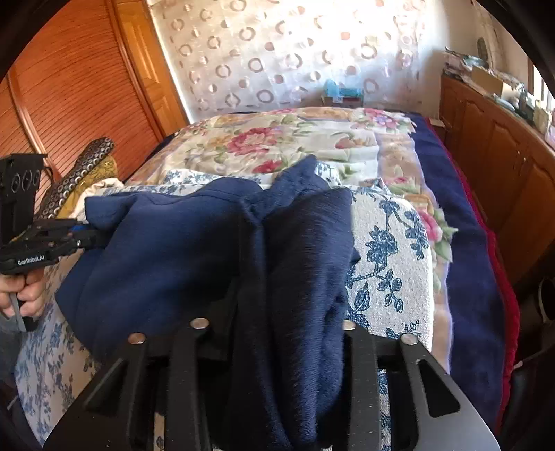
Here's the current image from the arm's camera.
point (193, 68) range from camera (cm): 150.9
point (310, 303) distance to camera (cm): 7.2
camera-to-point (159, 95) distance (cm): 153.9
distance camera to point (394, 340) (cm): 6.8
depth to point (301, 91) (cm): 154.1
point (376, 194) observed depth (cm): 16.9
